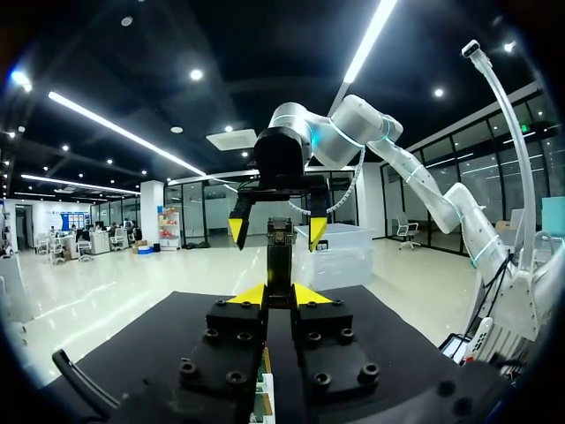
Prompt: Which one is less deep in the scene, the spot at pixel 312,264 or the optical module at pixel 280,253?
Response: the optical module at pixel 280,253

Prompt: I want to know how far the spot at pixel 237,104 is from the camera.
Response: 2.47 meters

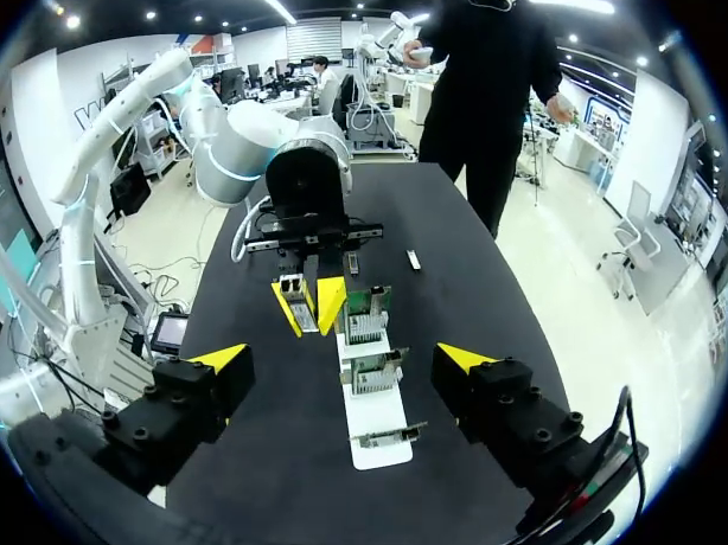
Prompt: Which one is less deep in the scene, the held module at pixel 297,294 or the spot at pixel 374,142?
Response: the held module at pixel 297,294

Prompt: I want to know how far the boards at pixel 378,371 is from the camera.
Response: 0.25 meters

